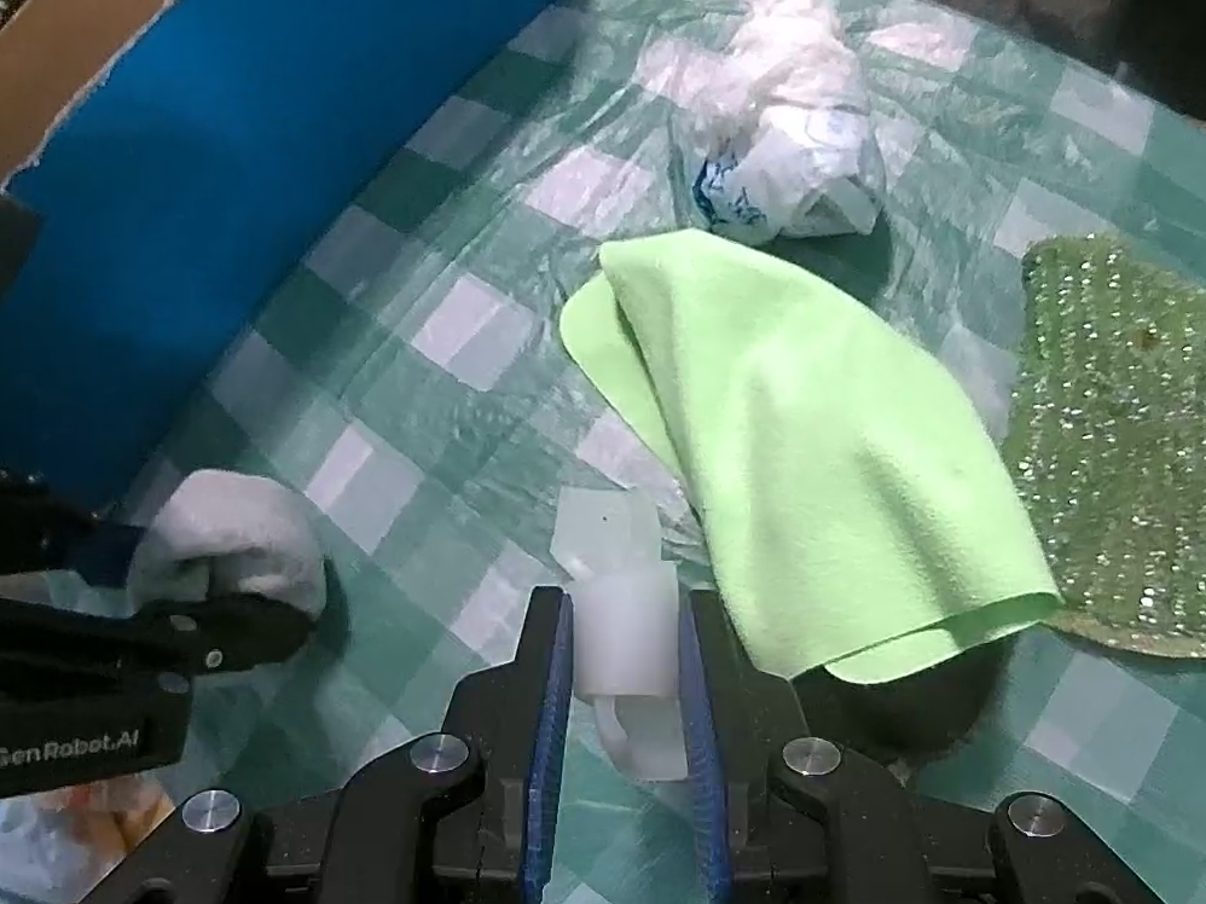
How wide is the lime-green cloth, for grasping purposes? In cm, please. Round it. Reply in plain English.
To fit around the lime-green cloth, the fingers should spread 6 cm.
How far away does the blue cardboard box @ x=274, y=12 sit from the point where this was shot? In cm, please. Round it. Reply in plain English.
The range from the camera to the blue cardboard box @ x=274, y=12 is 19 cm.
